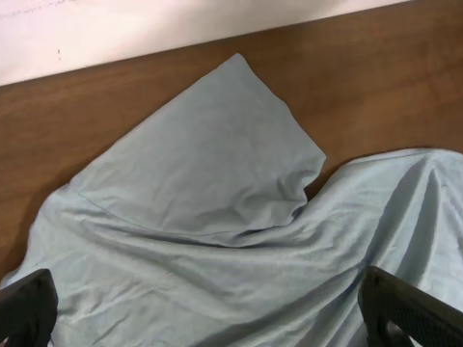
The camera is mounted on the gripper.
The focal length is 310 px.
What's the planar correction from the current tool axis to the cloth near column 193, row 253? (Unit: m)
Left by 0.016 meters, down by 0.134 meters
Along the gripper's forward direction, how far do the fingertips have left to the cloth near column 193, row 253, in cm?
~17.1 centimeters
